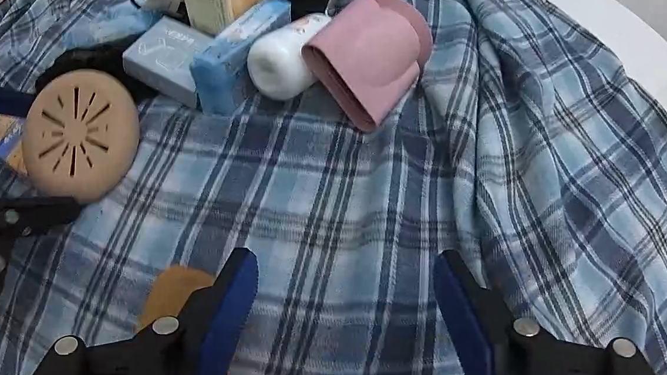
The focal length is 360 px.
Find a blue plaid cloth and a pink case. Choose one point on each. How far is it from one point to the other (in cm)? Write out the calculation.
Blue plaid cloth: pixel (524, 155), depth ≈ 18.4 cm
Pink case: pixel (367, 57), depth ≈ 18.9 cm
Gap in the image plane ≈ 10.3 cm
Depth gap = 18.9 − 18.4 = 0.5 cm
Distance = √(gap in the image plane² + depth gap²) = √(10.3² + 0.5²) = 10.3 cm
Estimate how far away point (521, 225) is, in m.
0.172
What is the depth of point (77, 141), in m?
0.167
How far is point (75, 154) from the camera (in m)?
0.165
